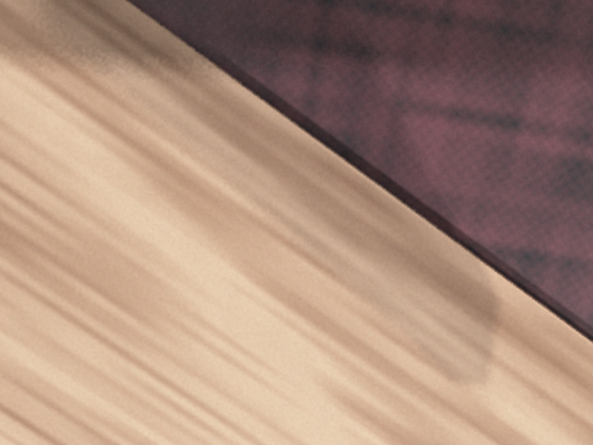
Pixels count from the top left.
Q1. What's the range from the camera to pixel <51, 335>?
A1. 12.2 cm

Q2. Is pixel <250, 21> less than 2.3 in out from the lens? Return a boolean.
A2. false

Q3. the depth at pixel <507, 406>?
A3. 12.1 cm

